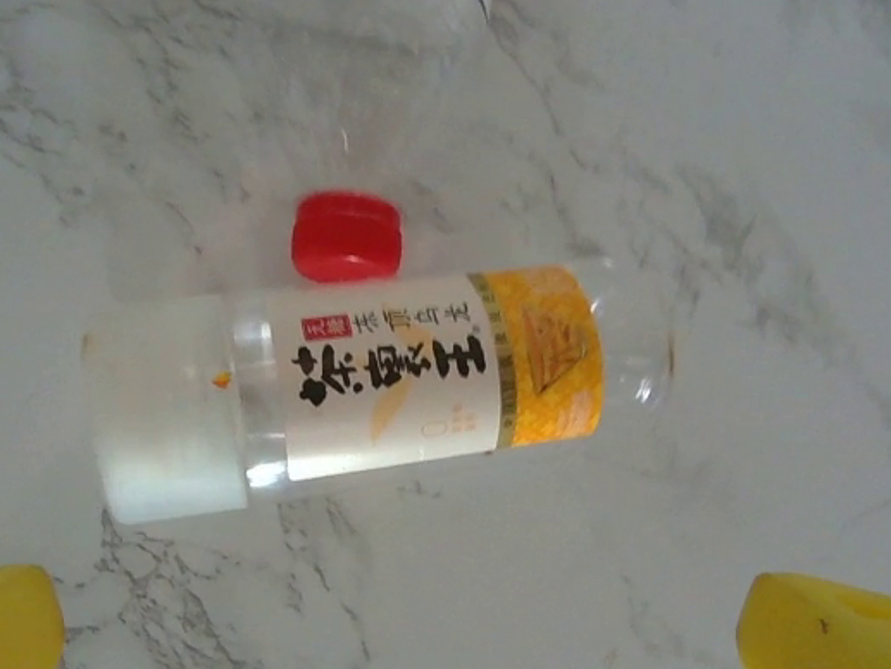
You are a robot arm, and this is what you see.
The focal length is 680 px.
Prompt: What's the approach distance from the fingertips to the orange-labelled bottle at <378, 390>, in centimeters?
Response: 7.3 cm

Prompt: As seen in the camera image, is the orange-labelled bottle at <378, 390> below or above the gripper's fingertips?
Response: above

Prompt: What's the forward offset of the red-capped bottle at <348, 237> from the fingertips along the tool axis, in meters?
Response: 0.116 m

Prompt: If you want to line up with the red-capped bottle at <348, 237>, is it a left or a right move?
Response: left

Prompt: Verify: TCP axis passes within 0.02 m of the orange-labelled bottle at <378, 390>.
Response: yes

